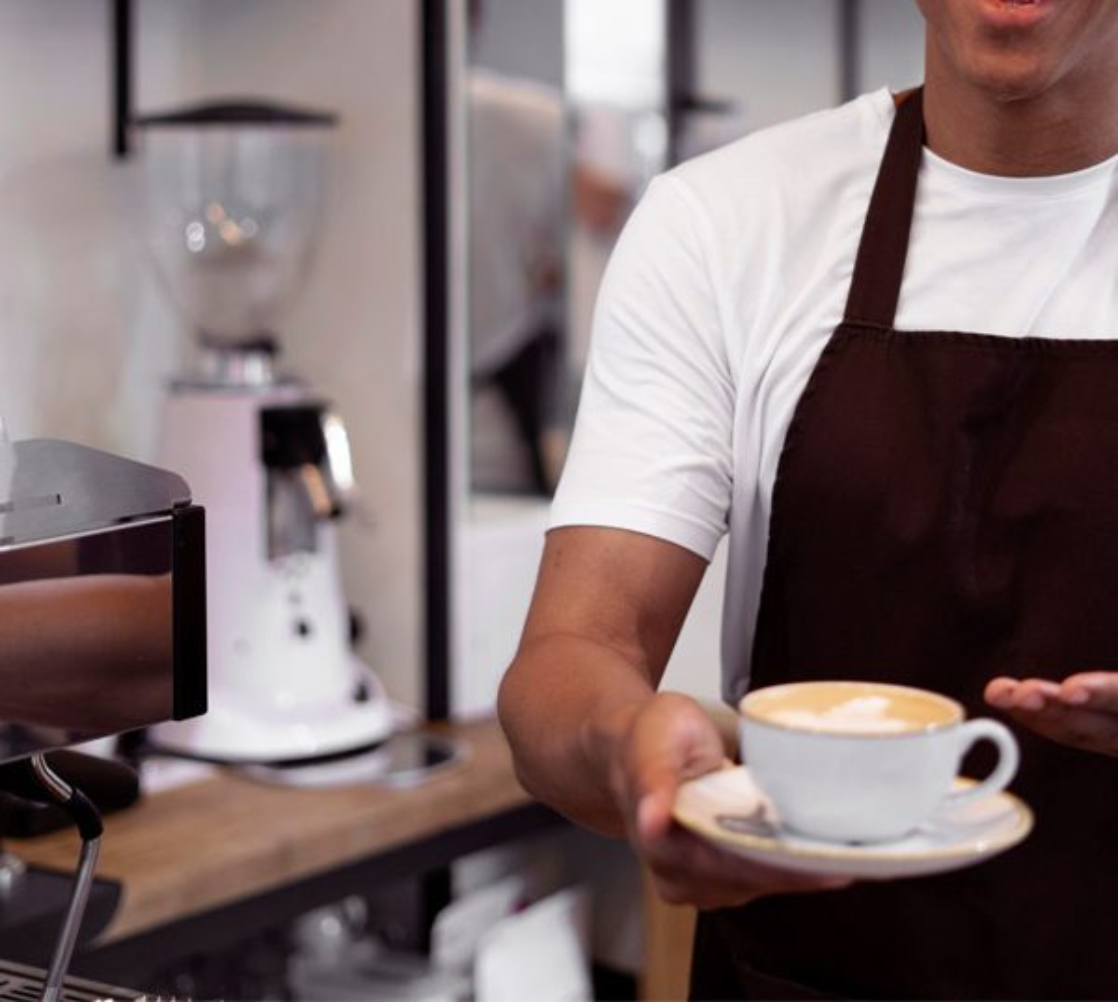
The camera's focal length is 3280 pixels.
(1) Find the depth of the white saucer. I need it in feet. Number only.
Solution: 4.4
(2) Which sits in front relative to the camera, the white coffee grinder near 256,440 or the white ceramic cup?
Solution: white ceramic cup
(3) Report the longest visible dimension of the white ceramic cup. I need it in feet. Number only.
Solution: 0.4
